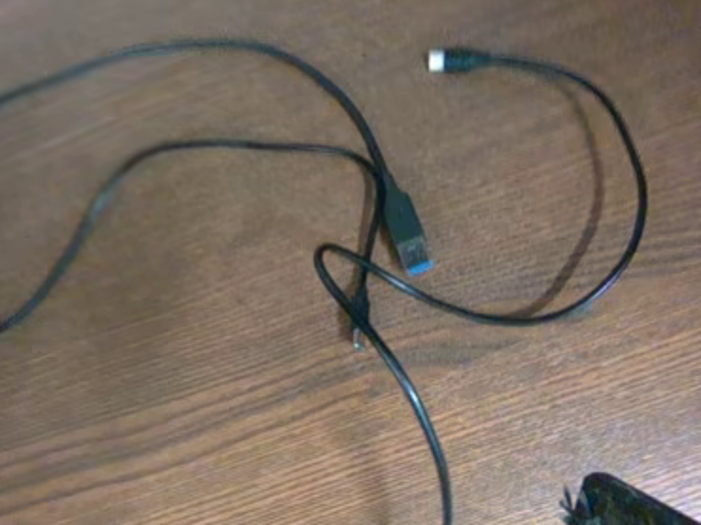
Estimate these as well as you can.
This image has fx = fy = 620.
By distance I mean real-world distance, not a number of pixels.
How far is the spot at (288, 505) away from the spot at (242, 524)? Approx. 21 millimetres
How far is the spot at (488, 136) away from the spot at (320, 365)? Approx. 134 millimetres
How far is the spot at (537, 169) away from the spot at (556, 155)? Approx. 11 millimetres
